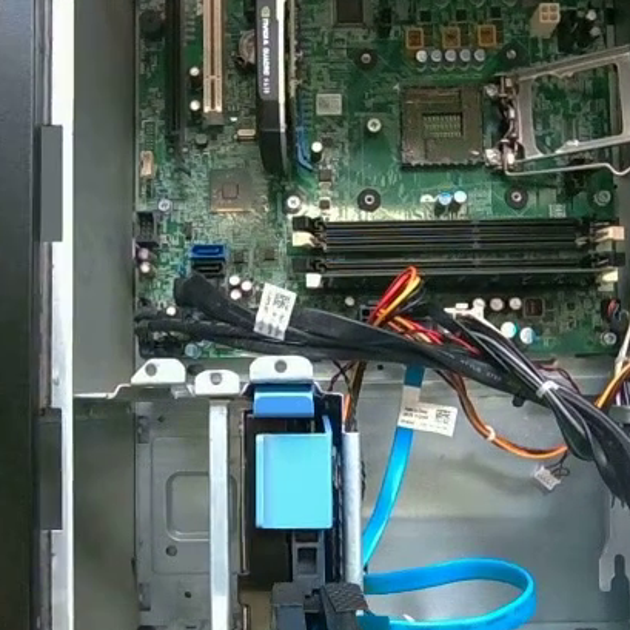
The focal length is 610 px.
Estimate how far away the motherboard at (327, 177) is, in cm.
31.1
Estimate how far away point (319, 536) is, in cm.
17.2
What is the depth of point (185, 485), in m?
0.324
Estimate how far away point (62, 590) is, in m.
0.160
